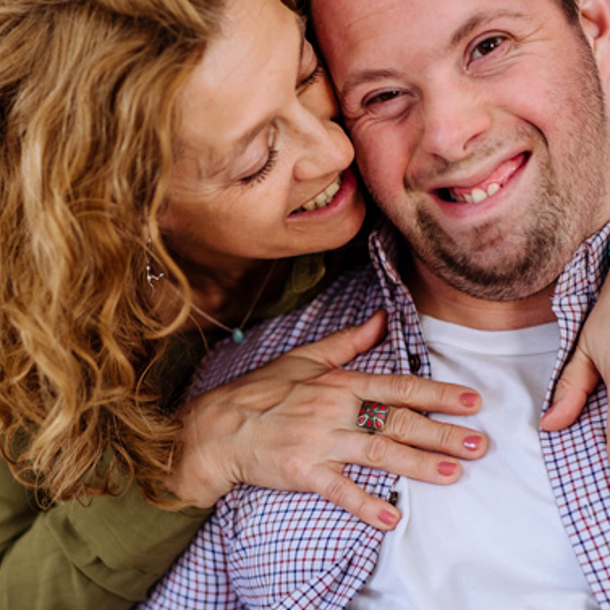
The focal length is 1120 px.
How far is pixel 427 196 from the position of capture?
4.09 feet

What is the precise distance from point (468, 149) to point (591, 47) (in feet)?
0.74

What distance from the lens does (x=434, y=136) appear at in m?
1.18

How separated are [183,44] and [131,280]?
27 cm

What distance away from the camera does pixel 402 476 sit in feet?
4.08

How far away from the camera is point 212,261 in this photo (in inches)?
57.0

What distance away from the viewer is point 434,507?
1219 millimetres

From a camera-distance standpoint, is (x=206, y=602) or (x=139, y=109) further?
(x=206, y=602)

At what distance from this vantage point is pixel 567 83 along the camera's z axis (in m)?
1.20

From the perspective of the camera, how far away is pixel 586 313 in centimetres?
124

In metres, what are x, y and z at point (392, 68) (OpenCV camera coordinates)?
(0.09, -0.25, 1.20)

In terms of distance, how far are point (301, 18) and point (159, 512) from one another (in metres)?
0.59

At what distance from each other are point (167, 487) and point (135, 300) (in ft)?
0.74

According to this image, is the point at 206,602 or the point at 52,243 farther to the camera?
the point at 206,602

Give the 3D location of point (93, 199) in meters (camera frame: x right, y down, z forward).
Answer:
(-0.22, -0.11, 1.15)

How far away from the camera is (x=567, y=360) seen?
4.02 ft

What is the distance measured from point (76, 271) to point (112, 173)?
0.35ft

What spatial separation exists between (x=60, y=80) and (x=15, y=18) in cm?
10

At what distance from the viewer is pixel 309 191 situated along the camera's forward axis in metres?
1.26

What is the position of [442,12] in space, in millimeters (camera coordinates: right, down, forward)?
(144, -306, 1161)
